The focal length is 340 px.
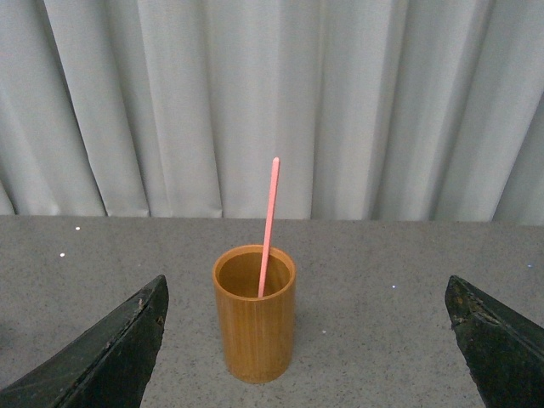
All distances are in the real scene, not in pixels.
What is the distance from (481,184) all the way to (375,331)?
1.276 feet

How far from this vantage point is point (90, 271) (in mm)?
525

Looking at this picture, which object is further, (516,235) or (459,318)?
(516,235)

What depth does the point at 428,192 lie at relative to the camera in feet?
2.083

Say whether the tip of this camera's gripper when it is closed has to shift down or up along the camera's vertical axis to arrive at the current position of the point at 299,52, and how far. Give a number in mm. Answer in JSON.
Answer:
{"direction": "up", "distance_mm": 256}

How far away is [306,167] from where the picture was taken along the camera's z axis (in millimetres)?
613

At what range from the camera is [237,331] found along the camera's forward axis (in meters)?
0.329

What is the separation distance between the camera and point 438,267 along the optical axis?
536mm

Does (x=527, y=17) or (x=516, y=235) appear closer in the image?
(x=527, y=17)

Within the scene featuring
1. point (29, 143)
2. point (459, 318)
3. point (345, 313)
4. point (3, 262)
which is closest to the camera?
point (459, 318)

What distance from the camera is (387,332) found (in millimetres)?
427

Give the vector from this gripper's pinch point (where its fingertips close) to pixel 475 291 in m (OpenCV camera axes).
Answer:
(0.047, 0.000, -0.011)

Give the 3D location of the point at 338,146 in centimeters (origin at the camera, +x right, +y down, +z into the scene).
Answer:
(12.0, -11.1, 61.2)

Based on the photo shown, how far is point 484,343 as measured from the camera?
8.3cm

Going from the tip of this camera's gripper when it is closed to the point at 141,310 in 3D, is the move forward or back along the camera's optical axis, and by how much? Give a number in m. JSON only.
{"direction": "back", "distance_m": 0.019}

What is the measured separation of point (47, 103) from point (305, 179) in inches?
17.68

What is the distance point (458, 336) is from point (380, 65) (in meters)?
0.502

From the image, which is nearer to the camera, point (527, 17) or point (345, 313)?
point (345, 313)

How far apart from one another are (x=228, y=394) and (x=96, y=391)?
334mm

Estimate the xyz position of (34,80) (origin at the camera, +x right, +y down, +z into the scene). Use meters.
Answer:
(-0.373, -0.200, 0.525)

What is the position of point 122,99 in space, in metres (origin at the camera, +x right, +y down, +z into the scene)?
(-0.248, -0.180, 0.558)

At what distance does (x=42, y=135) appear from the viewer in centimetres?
57.2

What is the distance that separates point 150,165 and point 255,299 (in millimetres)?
414

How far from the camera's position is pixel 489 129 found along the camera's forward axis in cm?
58.8

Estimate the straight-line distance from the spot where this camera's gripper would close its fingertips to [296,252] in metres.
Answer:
0.470

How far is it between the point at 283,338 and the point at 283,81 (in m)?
0.373

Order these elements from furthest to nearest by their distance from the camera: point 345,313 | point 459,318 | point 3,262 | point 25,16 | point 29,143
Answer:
point 29,143
point 3,262
point 25,16
point 345,313
point 459,318
